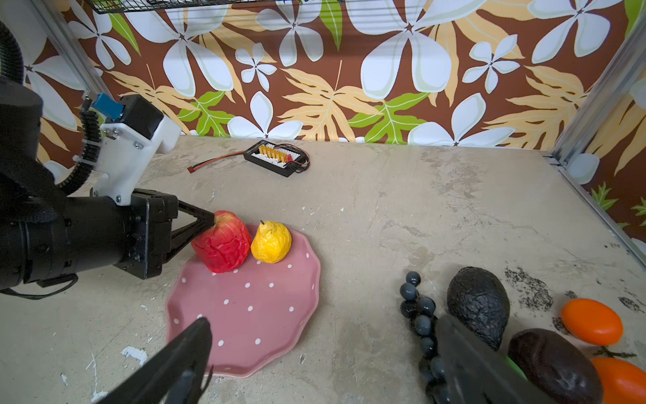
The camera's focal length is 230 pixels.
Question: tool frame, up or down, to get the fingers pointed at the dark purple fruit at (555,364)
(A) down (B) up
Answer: A

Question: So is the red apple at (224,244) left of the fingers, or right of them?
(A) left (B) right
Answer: A

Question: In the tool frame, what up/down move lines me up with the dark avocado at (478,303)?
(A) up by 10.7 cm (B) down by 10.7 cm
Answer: B

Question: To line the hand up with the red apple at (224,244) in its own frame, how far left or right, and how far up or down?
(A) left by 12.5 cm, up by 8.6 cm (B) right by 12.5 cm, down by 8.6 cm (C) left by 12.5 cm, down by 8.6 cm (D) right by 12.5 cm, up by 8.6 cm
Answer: C

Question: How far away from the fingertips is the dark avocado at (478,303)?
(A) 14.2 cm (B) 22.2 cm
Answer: B

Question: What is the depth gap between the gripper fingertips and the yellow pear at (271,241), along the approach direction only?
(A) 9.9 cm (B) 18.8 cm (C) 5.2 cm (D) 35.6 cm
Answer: B

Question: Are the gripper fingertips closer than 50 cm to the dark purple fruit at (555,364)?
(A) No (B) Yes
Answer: B

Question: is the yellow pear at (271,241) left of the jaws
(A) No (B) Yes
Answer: B

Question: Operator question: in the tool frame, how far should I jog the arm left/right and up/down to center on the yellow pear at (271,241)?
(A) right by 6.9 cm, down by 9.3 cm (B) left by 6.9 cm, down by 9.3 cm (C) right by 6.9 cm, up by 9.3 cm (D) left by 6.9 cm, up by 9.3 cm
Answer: B

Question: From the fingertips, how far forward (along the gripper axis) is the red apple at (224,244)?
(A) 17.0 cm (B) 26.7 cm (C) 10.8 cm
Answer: A

